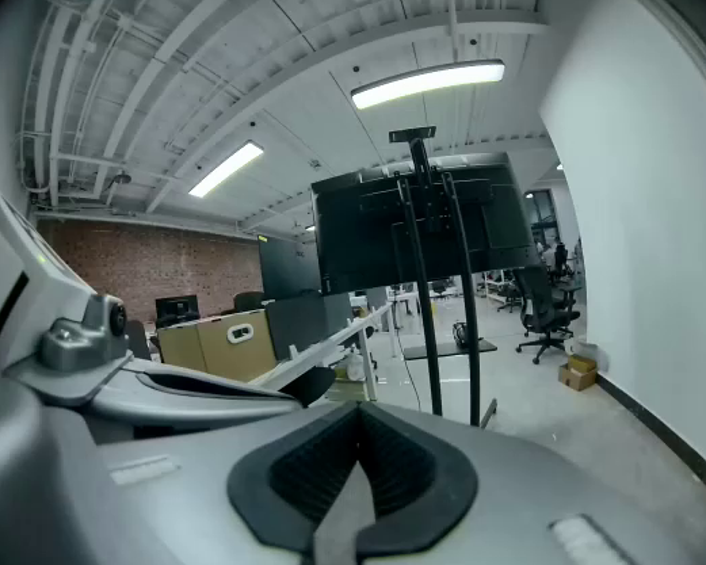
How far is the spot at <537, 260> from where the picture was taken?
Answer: Maybe 3 feet.
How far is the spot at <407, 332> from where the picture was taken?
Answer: Maybe 12 feet.
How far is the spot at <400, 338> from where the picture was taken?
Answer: Maybe 11 feet.
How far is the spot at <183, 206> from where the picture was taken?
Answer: Maybe 9 feet.
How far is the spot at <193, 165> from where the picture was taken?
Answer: Maybe 7 feet.
